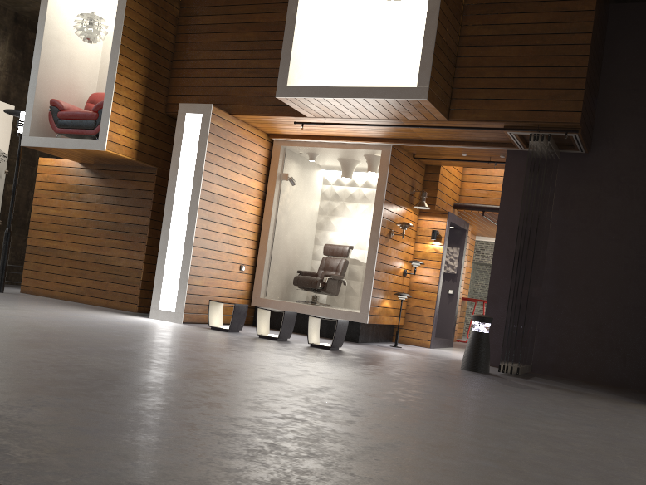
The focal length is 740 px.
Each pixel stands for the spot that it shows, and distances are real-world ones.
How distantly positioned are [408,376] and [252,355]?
1.55 metres

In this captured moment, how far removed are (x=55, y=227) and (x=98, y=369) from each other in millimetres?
7712

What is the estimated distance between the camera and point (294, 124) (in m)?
10.4

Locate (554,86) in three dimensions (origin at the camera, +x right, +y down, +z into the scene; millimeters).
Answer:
(2759, -1852, 8883)

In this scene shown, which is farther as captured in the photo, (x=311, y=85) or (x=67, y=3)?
(x=67, y=3)

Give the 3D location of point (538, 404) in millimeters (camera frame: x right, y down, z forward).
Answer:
(1886, 1414, 6375)

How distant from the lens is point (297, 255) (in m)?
12.7

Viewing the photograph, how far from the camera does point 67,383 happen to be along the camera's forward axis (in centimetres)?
422

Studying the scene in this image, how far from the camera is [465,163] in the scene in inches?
470

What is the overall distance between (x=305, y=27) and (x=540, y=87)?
307 centimetres

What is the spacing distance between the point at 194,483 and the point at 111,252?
9342 mm

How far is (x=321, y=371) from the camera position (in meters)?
6.60

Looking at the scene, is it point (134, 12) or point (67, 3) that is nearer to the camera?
point (134, 12)

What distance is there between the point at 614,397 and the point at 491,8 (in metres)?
4.91

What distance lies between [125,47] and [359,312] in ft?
16.5

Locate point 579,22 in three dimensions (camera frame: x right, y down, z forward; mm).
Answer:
(3039, -2609, 8872)

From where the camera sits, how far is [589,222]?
9.87 m

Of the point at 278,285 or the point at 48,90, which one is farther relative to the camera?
the point at 278,285

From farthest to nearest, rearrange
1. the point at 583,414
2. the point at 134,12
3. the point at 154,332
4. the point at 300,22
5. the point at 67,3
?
the point at 67,3 > the point at 134,12 > the point at 300,22 > the point at 154,332 > the point at 583,414

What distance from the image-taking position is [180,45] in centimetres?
1131

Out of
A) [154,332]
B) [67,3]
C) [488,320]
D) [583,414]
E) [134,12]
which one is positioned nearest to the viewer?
[583,414]

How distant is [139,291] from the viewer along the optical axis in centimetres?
1112

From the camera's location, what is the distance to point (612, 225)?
9.74 m
